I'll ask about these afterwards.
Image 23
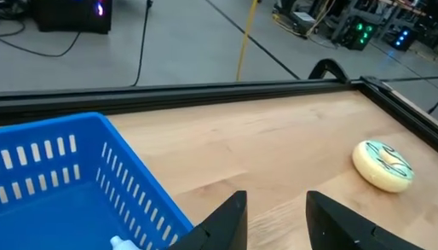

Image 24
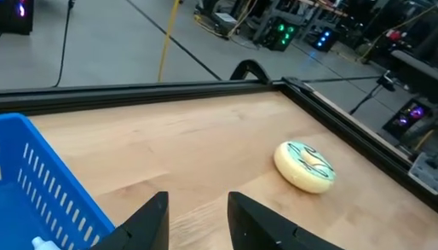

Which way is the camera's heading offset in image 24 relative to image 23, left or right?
right

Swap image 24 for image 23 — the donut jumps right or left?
right

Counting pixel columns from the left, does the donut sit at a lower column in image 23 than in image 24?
no

